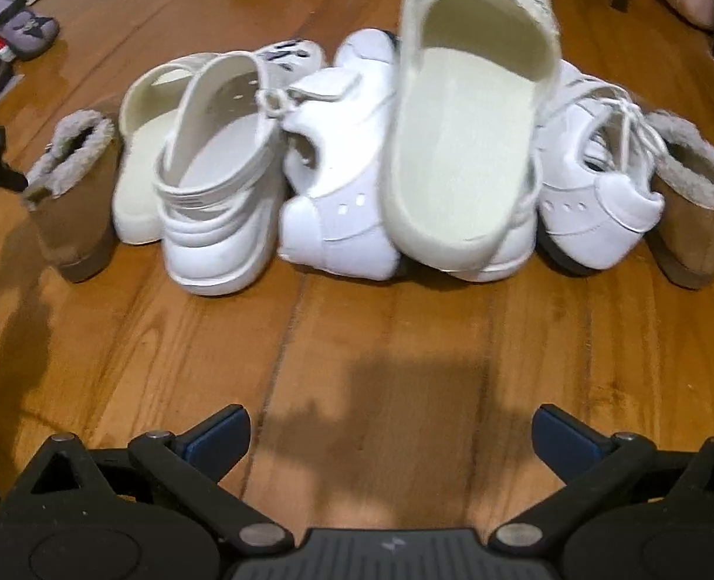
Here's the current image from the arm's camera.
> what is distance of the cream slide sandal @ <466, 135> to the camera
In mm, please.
Roughly 241 millimetres
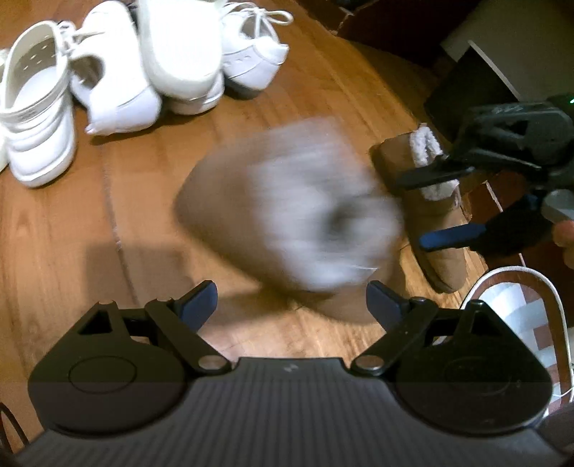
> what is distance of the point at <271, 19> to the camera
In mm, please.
Roughly 290 millimetres
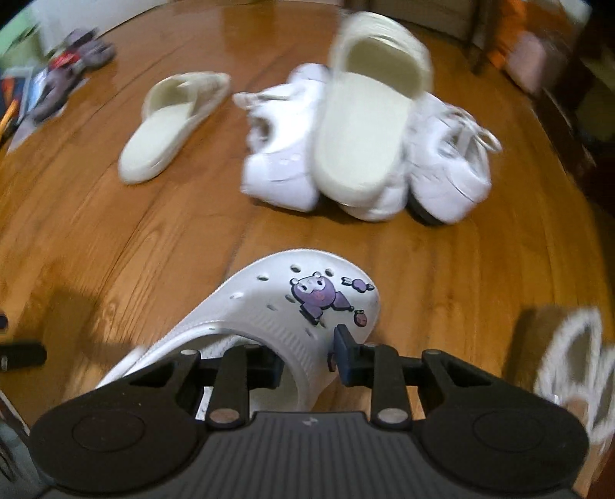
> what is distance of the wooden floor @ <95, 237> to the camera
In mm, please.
Roughly 294 millimetres
